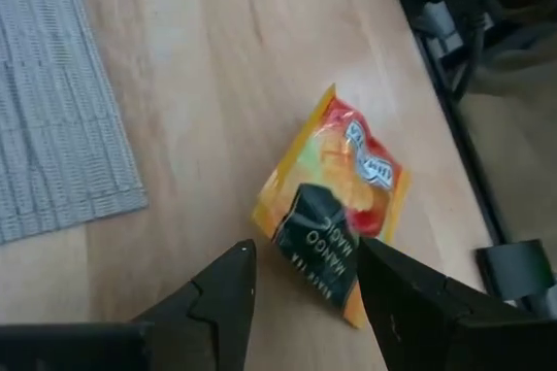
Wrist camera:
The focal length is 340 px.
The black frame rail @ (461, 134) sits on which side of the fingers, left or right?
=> right
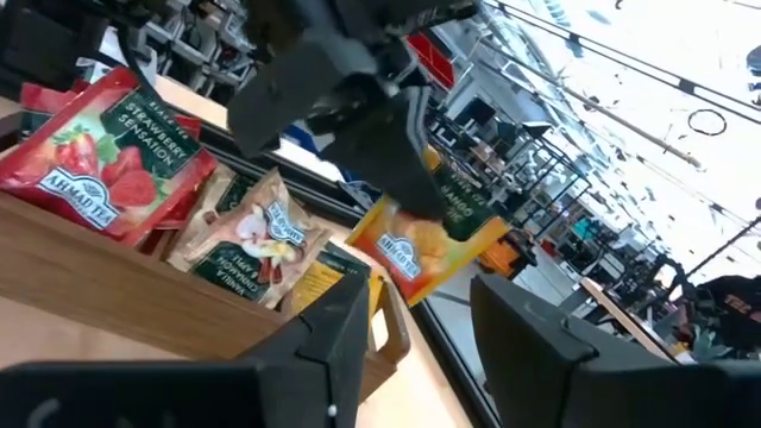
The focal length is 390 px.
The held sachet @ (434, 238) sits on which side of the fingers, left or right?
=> right
